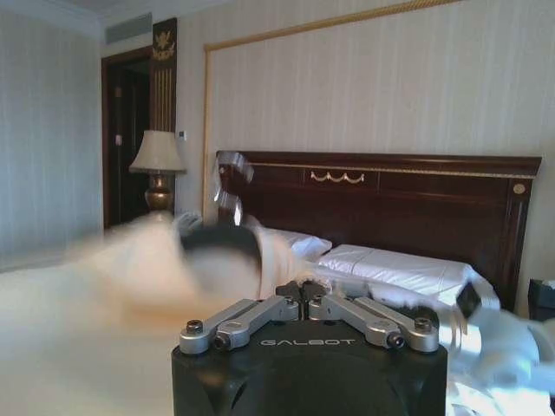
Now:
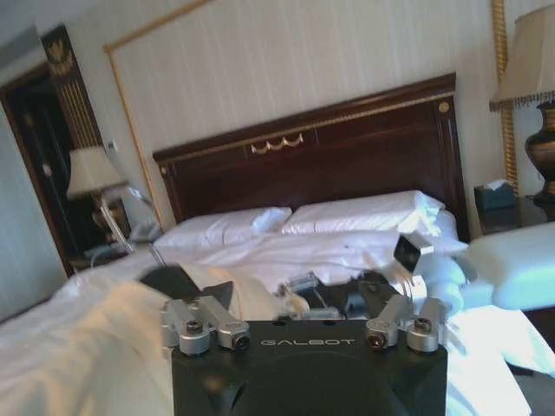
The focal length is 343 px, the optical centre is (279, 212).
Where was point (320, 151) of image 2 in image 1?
[377, 196]
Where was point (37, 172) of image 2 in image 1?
[110, 140]
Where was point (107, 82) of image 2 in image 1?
[197, 78]
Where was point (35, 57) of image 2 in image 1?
[142, 40]
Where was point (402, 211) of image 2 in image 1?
[448, 280]
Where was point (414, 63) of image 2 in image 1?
[499, 138]
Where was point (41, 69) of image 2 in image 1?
[144, 52]
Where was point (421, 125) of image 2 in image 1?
[490, 200]
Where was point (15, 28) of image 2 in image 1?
[135, 12]
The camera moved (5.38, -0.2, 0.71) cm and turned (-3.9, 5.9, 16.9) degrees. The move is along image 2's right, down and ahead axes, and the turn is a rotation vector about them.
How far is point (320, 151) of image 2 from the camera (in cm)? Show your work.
Same point in image 1: (377, 196)
Lens distortion: small
Corrected for the turn = (377, 196) rotated by (3.9, -5.9, -16.9) degrees = (329, 151)
Disparity in x = 329 - 320 = 9 px, too small to triangulate
Depth ≈ 195.7 cm
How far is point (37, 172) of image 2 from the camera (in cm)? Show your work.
Same point in image 1: (110, 140)
Lens distortion: small
Corrected for the turn = (110, 140) rotated by (3.9, -5.9, -16.9) degrees = (43, 172)
Disparity in x = 43 - 37 = 6 px, too small to triangulate
Depth ≈ 329.6 cm
